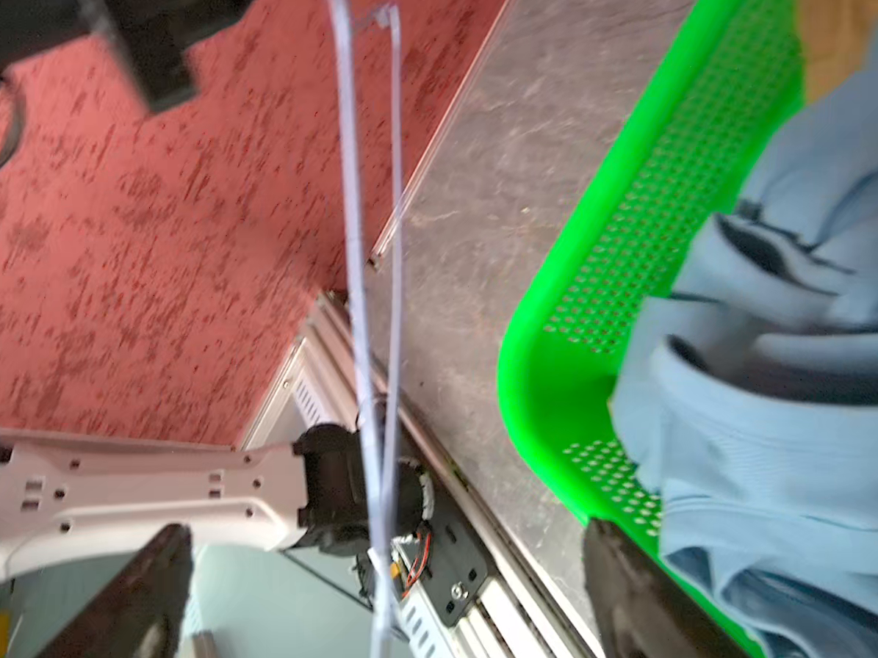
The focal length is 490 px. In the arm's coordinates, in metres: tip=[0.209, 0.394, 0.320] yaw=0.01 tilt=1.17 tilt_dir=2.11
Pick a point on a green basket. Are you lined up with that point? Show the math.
Green basket: at (618, 258)
Going straight down, the gripper lands at: (731, 546)
Gap right in the image ≈ -0.038 m
Gap up in the image ≈ 0.157 m
Image right, in the arm's axes = (cos(yaw), sin(yaw)) = (cos(0.01), sin(0.01)) = (1.000, 0.010)
Image up, in the arm's axes = (-sin(yaw), cos(yaw)) = (-0.010, 1.000)
Move = gap right × image right + gap up × image up = -0.038 × (1.000, 0.010) + 0.157 × (-0.010, 1.000) = (-0.040, 0.157) m
Target = tip + move = (0.209, 0.394) + (-0.040, 0.157) = (0.169, 0.551) m
Distance to move = √((-0.040)² + 0.157²) = 0.162 m
Lined up (within 0.02 m)? 0.162 ≥ 0.02, so no
